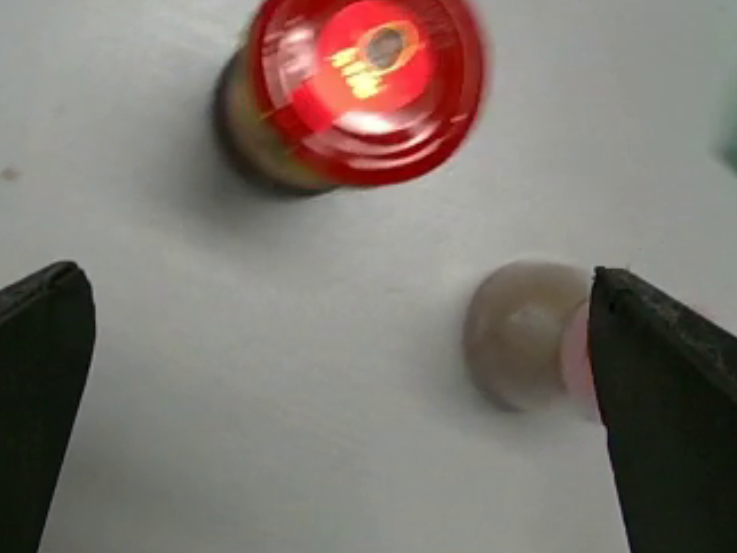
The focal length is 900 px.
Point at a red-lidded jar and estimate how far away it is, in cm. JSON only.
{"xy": [353, 83], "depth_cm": 23.2}
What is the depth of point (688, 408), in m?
0.101
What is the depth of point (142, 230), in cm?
34.8
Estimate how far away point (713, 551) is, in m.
0.094
